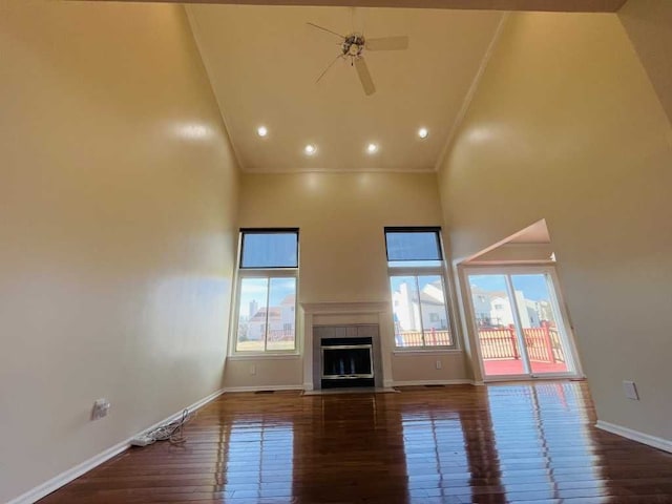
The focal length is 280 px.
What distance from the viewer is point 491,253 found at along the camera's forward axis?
15.6 feet

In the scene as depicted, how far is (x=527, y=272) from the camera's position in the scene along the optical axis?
514 centimetres

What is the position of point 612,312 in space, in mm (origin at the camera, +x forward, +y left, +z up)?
(2162, -2122, -463)

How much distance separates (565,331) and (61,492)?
6.37 metres

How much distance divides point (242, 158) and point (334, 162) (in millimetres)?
1741

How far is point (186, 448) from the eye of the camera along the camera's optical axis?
207 centimetres

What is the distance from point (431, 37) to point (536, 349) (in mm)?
5054

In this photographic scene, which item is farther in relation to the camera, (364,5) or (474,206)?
(474,206)

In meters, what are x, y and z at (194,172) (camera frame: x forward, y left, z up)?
(3.34, 1.67, 0.94)

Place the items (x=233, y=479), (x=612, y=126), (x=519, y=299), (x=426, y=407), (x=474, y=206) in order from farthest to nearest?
(x=519, y=299) → (x=474, y=206) → (x=426, y=407) → (x=612, y=126) → (x=233, y=479)

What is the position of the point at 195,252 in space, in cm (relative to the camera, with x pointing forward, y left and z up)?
(336, 167, -1)

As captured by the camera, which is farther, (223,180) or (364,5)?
(223,180)

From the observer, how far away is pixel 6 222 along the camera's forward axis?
1257 mm

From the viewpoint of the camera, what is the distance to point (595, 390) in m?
2.34

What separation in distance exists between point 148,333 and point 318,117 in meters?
3.82

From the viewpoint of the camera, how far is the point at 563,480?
58.3 inches

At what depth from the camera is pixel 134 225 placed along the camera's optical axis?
2191 millimetres

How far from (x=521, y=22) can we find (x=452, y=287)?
3721 mm

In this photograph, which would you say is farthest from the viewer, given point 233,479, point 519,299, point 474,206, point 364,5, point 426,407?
point 519,299

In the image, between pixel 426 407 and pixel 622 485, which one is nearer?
pixel 622 485

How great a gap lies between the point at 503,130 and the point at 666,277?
2394 millimetres

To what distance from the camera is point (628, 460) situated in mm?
1682

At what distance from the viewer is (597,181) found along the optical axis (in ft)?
7.27
